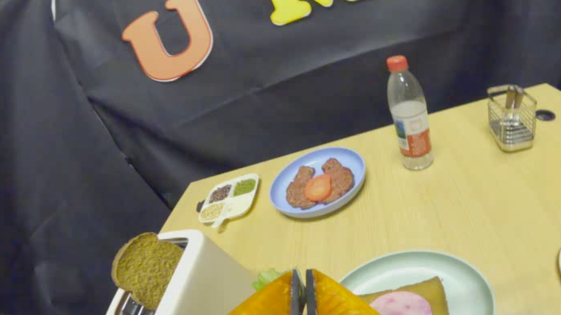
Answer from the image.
Taking 110 cm as the threshold, is the point at <197, 38> beyond it from the camera?
a: No b: Yes

a

Say the depth of the point at <326, 0>.
a: 181.8 cm b: 86.2 cm c: 125.2 cm d: 59.4 cm

d

Distance of the dark slice at <145, 270> from the lens?
a: 44.3 cm b: 86.0 cm c: 22.8 cm

c

How far does the point at <398, 248> lie from the point of view of this shot?
a: 32.7 cm b: 68.4 cm c: 7.5 cm d: 15.6 cm

a

Give an estimate of the distance between the dark slice at <145, 270> and the point at <301, 76>.
a: 67.4 cm b: 115.0 cm

a

Need depth of the point at <411, 154> from the camera.
a: 24.7 cm b: 43.3 cm c: 75.7 cm d: 132.5 cm

b

Verify: the point at <417, 285> has smaller depth from the camera than the point at <320, 179>.
a: Yes b: No

a

